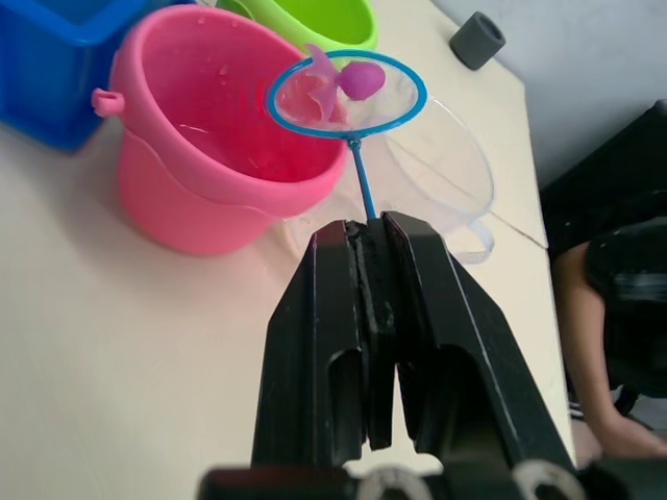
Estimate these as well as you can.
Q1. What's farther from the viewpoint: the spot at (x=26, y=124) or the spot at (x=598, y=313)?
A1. My answer is the spot at (x=598, y=313).

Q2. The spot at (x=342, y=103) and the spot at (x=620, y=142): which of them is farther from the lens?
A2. It would be the spot at (x=620, y=142).

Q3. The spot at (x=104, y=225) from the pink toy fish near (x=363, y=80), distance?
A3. It comes to 6 inches.

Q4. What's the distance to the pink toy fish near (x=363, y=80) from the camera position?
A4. Depth: 8 inches.

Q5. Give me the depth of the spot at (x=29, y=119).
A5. Looks like 8 inches.

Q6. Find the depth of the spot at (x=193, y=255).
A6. Approximately 9 inches.

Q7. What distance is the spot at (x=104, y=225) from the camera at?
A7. Close to 9 inches.

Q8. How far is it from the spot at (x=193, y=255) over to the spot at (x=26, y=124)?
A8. I get 4 inches.

